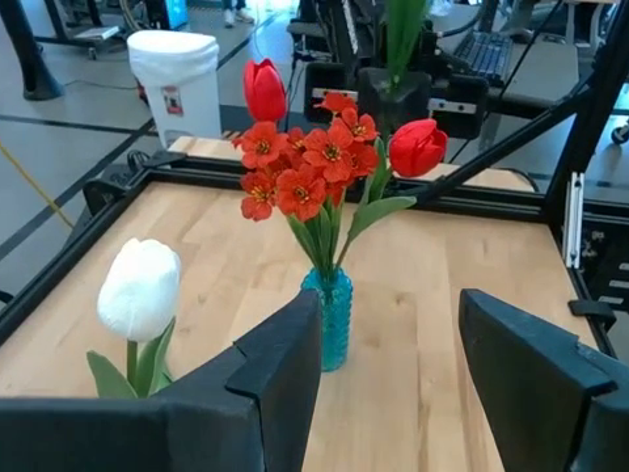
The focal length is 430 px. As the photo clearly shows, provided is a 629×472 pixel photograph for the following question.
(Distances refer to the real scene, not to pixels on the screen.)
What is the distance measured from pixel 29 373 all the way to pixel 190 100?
2.137 meters

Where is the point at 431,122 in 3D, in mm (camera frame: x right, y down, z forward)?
(78, -75, 277)

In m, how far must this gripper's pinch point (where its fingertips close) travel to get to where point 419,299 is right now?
0.494

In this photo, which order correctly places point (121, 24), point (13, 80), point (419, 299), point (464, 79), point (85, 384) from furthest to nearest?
point (121, 24) > point (13, 80) > point (419, 299) > point (85, 384) > point (464, 79)

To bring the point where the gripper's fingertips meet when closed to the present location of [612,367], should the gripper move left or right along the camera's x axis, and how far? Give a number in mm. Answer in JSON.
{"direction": "right", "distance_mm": 27}

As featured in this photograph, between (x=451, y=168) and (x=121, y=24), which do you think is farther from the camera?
(x=121, y=24)

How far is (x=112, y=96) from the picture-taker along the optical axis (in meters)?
3.257

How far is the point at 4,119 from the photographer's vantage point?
2.944m

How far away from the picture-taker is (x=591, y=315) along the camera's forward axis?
1.855ft

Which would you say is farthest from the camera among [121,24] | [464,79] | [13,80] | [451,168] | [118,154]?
[121,24]

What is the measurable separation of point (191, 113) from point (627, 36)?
225.1 cm

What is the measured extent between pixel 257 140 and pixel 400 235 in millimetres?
431

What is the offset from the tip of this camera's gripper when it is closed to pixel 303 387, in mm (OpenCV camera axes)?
(-22, 9, -26)

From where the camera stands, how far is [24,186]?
2348 millimetres

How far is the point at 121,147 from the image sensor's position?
2.668 m

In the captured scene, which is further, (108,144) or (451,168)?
(108,144)

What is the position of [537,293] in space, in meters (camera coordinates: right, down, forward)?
(0.332, 0.085, 0.603)

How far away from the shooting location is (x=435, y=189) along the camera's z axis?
74.4 centimetres

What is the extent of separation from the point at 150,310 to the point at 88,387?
1.195 feet

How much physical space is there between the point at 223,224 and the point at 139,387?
506mm

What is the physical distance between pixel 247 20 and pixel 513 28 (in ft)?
12.451

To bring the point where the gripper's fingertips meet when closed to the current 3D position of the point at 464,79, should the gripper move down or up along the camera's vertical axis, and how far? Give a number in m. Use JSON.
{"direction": "up", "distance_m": 0.178}

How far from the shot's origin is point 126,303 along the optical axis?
0.189 m

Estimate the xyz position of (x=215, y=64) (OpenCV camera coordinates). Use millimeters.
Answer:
(-544, -949, 2412)

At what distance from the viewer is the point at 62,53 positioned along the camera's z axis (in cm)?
393.7

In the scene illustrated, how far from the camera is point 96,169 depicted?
248.0cm

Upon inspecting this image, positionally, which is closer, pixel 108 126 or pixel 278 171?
pixel 278 171
